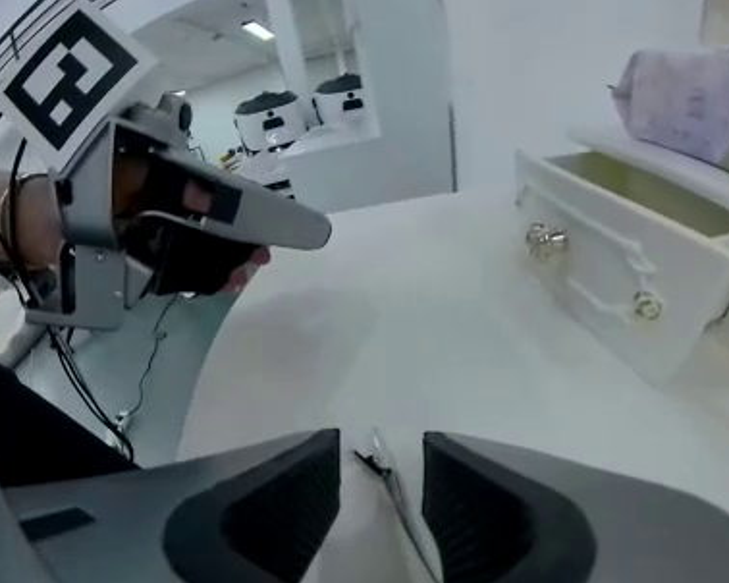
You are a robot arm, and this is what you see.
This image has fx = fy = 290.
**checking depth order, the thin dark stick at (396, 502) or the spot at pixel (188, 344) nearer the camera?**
thin dark stick at (396, 502)

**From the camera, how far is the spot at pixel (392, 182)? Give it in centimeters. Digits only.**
99.6

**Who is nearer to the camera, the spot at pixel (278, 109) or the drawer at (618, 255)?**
drawer at (618, 255)

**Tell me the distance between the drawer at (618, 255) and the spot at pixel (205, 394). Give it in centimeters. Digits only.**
23.8

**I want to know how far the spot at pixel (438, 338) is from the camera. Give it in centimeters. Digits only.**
16.4

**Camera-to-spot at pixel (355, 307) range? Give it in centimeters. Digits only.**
20.5

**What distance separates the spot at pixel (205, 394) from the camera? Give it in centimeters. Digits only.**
16.7

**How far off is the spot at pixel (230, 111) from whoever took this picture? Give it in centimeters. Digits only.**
459.3

